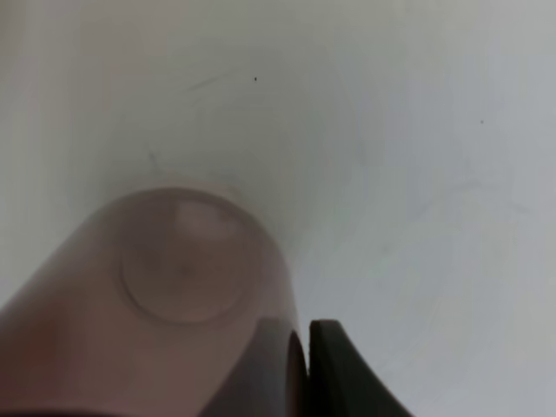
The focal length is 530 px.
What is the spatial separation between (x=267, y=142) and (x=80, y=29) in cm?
6.5

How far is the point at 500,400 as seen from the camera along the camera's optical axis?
0.562ft

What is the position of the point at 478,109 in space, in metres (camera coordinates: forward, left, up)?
(0.144, -0.054, 0.026)

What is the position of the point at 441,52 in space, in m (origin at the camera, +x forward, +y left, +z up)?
(0.142, -0.044, 0.040)

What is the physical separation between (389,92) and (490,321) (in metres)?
0.078

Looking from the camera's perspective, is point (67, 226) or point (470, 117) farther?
point (67, 226)

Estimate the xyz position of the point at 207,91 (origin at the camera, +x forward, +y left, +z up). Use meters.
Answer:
(0.159, 0.021, 0.034)

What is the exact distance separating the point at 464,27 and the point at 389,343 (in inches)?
3.83

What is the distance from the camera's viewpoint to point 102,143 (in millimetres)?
170

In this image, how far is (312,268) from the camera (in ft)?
0.560

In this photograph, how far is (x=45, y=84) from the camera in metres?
0.166

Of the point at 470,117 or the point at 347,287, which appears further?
the point at 347,287

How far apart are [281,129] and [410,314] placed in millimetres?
71

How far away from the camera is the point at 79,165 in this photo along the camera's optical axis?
0.174 metres

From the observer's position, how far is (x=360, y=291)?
16.9 cm

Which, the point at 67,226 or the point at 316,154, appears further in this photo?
the point at 67,226

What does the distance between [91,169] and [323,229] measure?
78 millimetres

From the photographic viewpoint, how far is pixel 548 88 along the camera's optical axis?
0.140 meters

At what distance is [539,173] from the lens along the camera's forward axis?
14.8cm

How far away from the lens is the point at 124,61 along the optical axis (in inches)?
6.23

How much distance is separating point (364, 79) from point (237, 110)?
0.039 metres
